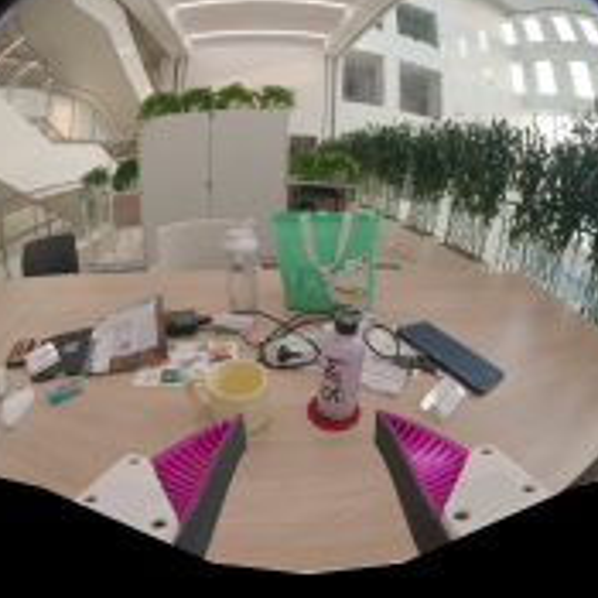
Between the yellow cup at 237,381 and the white cabinet at 213,162, which is nearer the lens?
Answer:
the yellow cup
What's the depth of the dark tablet at 452,357 in this frame?
Answer:
23.3 in
Between the white cabinet at 213,162 and the yellow cup at 237,381, what's the distance?
Answer:
106.9 in
In this picture, how far from the camera is the green bag at 326,257?
Answer:
28.8 in
Quick check: how far is the dark tablet at 452,357 from the point at 442,305?
Answer:
13.0 in
What's the range from the camera to the point at 264,210?
Answer:
114.1 in
i need the depth for the point at 114,93
Answer:
149.7 in
